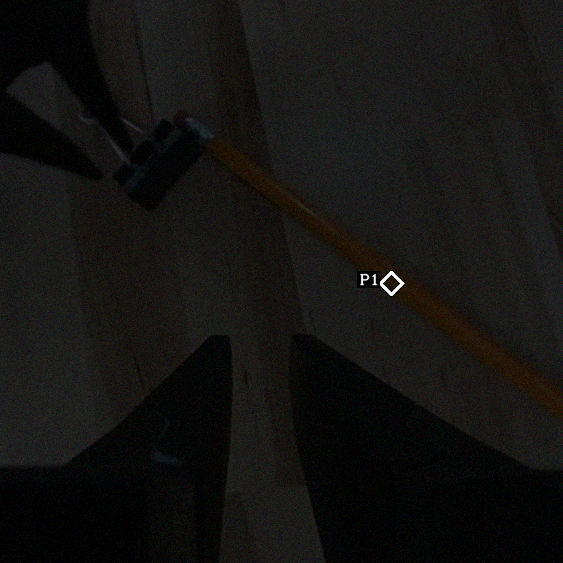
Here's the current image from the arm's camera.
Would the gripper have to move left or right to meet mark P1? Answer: Right.
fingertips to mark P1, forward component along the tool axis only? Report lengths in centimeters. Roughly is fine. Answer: 8 centimetres.
